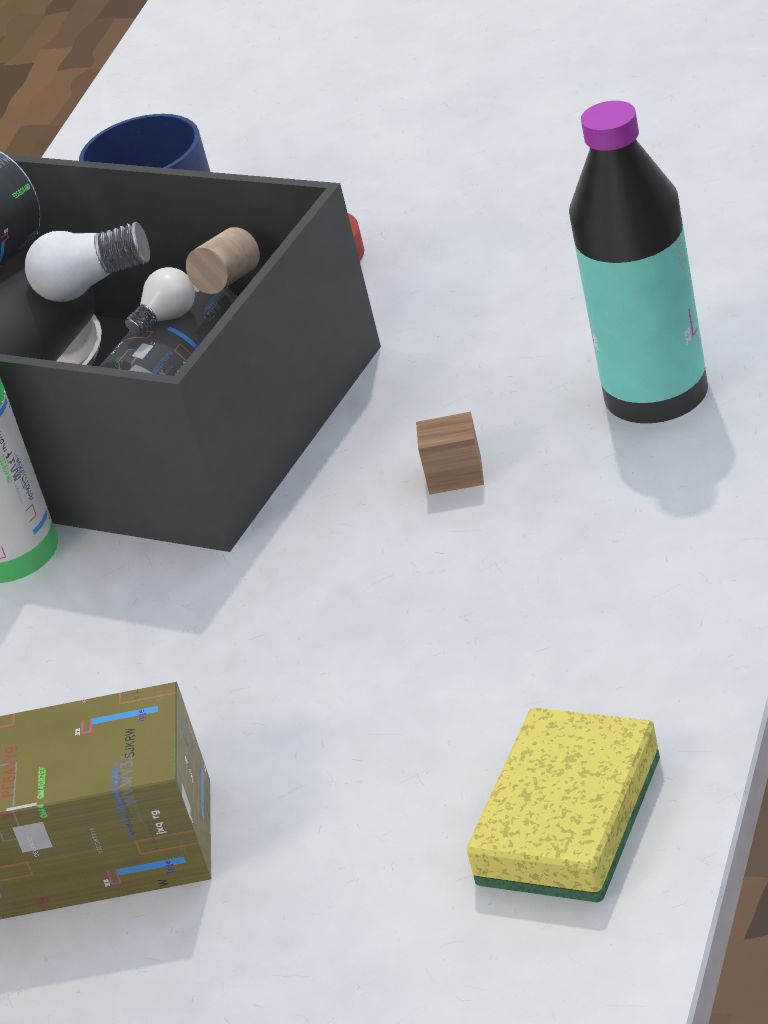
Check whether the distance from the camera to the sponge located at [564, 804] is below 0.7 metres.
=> no
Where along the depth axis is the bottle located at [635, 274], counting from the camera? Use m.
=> In this image, the depth of the bottle located at [635, 274] is roughly 1.46 metres.
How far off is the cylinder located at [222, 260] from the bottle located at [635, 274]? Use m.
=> Measured in 3D, the distance from the bottle located at [635, 274] to the cylinder located at [222, 260] is 0.26 metres.
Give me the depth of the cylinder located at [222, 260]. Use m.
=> Relative to the camera, the cylinder located at [222, 260] sits at a depth of 1.57 metres.
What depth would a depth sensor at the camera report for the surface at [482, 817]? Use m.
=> The depth at the surface at [482, 817] is 1.27 metres.
